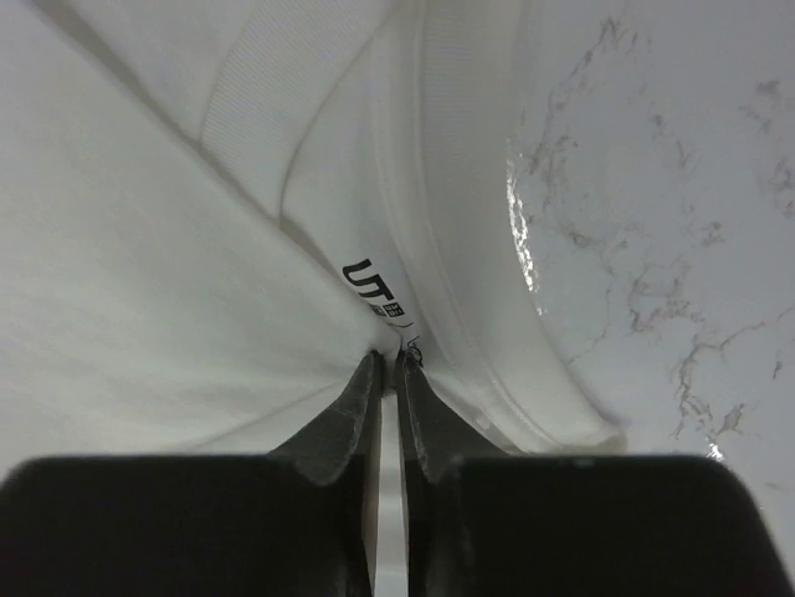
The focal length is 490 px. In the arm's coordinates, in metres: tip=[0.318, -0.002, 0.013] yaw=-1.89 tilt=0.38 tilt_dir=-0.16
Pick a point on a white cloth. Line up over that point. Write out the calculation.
White cloth: at (172, 322)
Where the gripper would land: (389, 367)
Error right in the image ≈ -0.068 m
Error up in the image ≈ 0.012 m
Image right, in the arm's axes = (cos(yaw), sin(yaw)) = (cos(-1.89), sin(-1.89)) = (-0.314, -0.949)
Image up, in the arm's axes = (-sin(yaw), cos(yaw)) = (0.949, -0.314)
Move = error right × image right + error up × image up = -0.068 × (-0.314, -0.949) + 0.012 × (0.949, -0.314) = (0.033, 0.061) m
New position = tip + move = (0.318, -0.002) + (0.033, 0.061) = (0.351, 0.059) m
Length of the move = √(0.033² + 0.061²) = 0.069 m
Already lined up (within 0.02 m)? 0.069 ≥ 0.02, so no
